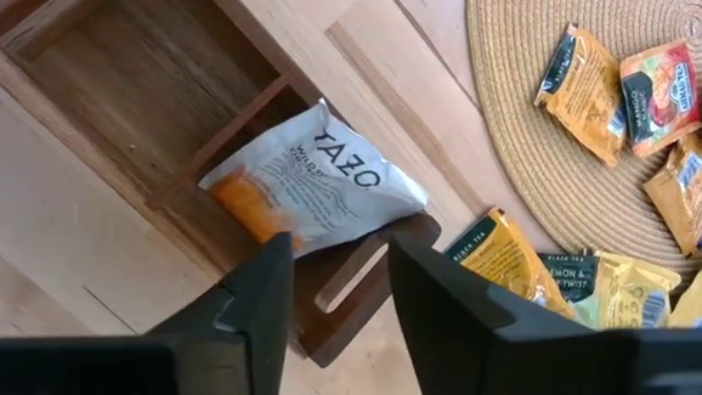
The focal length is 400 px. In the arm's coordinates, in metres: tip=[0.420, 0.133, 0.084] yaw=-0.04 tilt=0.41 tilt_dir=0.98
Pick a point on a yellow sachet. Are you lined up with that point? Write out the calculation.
Yellow sachet: at (635, 285)
Going straight down, the gripper lands at: (304, 227)
Error right in the image ≈ 0.220 m
Error up in the image ≈ -0.045 m
Image right, in the arm's axes = (cos(yaw), sin(yaw)) = (cos(-0.04), sin(-0.04)) = (0.999, -0.040)
Image up, in the arm's axes = (-sin(yaw), cos(yaw)) = (0.040, 0.999)
Move = error right × image right + error up × image up = 0.220 × (0.999, -0.040) + (-0.045) × (0.040, 0.999) = (0.218, -0.054) m
Target = tip + move = (0.420, 0.133) + (0.218, -0.054) = (0.638, 0.079) m
Length of the move = √(0.218² + (-0.054)²) = 0.225 m
Lined up (within 0.02 m)? 0.225 ≥ 0.02, so no
